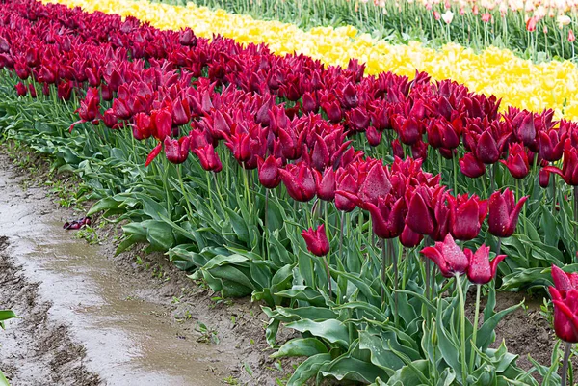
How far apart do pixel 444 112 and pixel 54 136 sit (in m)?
3.66

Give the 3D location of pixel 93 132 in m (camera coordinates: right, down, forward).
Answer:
(-1.47, -0.45, 5.29)

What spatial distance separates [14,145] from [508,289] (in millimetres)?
5014

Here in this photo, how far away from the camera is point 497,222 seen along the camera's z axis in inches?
85.0

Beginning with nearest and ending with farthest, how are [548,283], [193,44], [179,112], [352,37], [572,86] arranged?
[548,283]
[179,112]
[572,86]
[193,44]
[352,37]

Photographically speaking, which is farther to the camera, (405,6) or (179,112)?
(405,6)

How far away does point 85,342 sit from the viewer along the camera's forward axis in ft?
10.5

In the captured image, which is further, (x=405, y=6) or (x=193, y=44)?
(x=405, y=6)

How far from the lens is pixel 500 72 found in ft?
18.3

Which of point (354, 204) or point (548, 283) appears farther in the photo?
point (548, 283)

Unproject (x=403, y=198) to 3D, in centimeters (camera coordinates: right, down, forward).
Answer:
(35, 2, 216)

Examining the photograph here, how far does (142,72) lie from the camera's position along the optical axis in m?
4.95

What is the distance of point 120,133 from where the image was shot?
5156 millimetres

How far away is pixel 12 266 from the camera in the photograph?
420 centimetres

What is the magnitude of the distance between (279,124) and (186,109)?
2.22 ft

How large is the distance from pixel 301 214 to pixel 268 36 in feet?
18.5

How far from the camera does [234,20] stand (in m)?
10.5

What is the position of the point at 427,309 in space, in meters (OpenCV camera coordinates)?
(0.47, 0.39, 2.39)

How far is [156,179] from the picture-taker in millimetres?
4148

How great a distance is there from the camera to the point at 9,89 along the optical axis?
282 inches

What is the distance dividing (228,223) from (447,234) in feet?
5.26

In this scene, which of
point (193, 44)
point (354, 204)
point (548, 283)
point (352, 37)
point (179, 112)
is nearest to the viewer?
point (354, 204)

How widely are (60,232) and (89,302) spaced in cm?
117
